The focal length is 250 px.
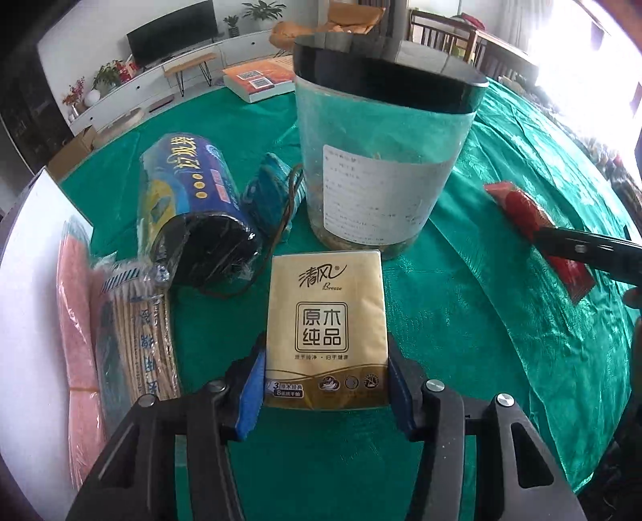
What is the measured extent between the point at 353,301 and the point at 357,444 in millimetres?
80

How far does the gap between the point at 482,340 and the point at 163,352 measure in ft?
0.648

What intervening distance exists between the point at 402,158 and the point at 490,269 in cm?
12.5

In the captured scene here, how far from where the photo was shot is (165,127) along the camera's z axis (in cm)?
26.2

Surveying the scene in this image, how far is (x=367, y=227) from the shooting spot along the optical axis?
12.6cm

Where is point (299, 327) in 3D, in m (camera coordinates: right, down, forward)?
(-0.011, 0.023, 0.106)

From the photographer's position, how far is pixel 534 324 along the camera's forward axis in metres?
0.135

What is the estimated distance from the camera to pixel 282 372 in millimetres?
97

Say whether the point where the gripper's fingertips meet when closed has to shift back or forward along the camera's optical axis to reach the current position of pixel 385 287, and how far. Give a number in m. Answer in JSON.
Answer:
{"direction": "forward", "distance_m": 0.021}

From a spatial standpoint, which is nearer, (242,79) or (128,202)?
(128,202)

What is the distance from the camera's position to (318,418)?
0.117 metres

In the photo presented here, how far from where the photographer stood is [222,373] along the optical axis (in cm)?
12.6

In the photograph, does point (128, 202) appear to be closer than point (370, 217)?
No

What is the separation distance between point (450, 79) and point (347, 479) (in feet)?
0.599

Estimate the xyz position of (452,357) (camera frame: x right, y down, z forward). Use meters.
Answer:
(0.078, 0.050, 0.131)

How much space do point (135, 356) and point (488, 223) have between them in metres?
0.281

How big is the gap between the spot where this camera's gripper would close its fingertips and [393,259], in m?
0.069

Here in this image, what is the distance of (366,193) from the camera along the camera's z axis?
0.352 feet

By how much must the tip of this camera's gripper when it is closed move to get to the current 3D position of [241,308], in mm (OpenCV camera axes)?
(-50, -14, 13)

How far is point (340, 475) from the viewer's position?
0.101 meters

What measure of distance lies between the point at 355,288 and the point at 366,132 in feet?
0.222

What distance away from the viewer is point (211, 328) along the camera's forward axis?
13.9 cm

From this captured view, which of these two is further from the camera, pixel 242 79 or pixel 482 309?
pixel 242 79

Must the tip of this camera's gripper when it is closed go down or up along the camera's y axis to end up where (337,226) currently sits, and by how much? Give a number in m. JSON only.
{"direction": "up", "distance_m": 0.061}

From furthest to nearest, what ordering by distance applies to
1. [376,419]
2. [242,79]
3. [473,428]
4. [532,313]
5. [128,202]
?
[242,79] → [128,202] → [532,313] → [376,419] → [473,428]

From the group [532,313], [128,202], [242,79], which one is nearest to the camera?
[532,313]

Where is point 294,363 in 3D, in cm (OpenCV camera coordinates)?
(-1.2, 3.7, 9.8)
